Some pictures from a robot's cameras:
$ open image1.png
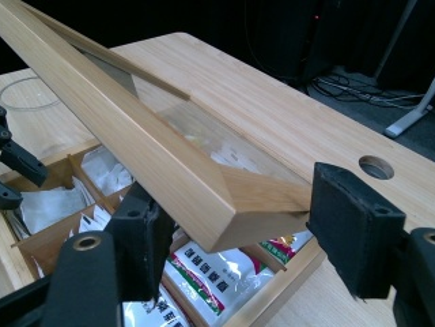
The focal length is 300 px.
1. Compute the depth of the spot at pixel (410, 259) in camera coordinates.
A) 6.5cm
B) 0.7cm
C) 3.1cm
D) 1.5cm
A
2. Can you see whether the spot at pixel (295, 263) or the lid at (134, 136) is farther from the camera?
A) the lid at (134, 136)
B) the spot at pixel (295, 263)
B
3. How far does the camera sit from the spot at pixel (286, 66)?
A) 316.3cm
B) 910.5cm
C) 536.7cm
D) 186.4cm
D
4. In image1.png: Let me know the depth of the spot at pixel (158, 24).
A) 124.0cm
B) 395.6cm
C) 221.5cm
A
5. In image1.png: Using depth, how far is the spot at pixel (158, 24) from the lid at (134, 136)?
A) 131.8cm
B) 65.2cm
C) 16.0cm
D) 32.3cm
A
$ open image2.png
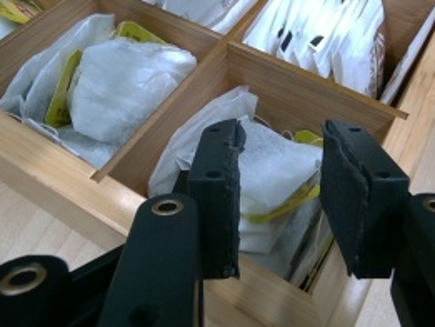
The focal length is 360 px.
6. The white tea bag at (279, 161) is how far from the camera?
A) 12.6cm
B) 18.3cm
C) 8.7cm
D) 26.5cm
A
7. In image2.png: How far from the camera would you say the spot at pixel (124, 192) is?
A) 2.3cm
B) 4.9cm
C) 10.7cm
C
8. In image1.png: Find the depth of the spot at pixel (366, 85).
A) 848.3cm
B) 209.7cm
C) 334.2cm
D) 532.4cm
B
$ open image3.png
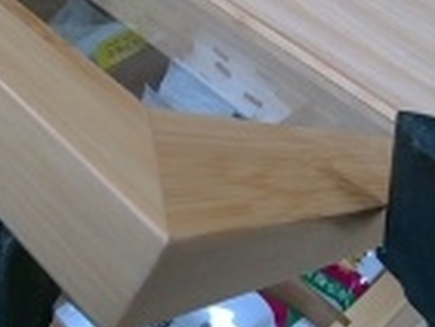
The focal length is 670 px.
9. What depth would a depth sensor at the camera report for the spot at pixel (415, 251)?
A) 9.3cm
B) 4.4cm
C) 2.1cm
A
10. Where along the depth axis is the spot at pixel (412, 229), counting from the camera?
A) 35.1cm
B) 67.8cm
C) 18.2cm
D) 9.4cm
D
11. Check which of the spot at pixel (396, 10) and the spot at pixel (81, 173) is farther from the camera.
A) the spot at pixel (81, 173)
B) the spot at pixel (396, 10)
B
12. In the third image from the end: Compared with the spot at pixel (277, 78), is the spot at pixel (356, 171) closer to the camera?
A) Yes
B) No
A
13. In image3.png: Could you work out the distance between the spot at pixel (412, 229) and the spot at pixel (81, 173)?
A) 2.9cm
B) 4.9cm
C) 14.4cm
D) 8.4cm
B
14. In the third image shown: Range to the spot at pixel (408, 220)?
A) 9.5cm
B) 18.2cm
A
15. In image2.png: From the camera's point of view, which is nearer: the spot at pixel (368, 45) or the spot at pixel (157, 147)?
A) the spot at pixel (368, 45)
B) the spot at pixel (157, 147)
B
